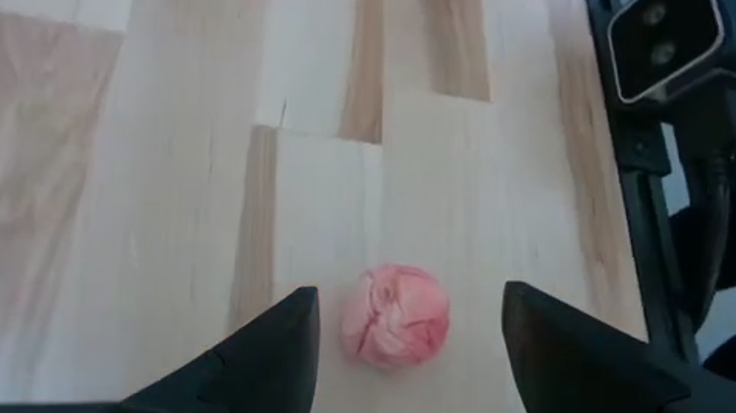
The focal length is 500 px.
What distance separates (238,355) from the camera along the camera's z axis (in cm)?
7.1

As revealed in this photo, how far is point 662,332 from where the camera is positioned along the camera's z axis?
0.17 meters

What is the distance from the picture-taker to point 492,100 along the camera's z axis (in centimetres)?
19.3

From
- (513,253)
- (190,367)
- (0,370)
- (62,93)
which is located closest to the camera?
(190,367)

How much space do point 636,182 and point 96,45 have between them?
200 millimetres

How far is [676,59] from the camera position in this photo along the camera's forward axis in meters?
0.18

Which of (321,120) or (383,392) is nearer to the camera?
(383,392)

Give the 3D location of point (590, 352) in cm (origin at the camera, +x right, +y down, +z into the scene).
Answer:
(3.2, 2.1, 7.2)

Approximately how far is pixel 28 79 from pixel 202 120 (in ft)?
0.17

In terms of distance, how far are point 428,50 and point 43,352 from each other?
0.522 feet

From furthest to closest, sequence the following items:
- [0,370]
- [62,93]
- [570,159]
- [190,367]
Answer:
[570,159] → [62,93] → [0,370] → [190,367]

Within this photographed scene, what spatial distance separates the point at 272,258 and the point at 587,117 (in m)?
0.14

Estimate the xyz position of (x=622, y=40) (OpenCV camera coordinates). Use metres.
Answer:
(0.102, -0.066, 0.201)

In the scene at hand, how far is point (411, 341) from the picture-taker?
0.12 meters

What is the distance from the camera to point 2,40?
0.489 feet

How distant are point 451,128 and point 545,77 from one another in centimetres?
5.4

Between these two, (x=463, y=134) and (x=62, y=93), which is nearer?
(x=62, y=93)

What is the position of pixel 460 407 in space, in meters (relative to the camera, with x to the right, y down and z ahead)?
(0.027, 0.059, 0.145)

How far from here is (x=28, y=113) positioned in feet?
0.47

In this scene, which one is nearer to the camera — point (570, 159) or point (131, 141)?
point (131, 141)

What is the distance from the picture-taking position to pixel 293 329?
81mm

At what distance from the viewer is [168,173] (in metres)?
0.15

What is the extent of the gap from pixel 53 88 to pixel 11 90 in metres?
0.01
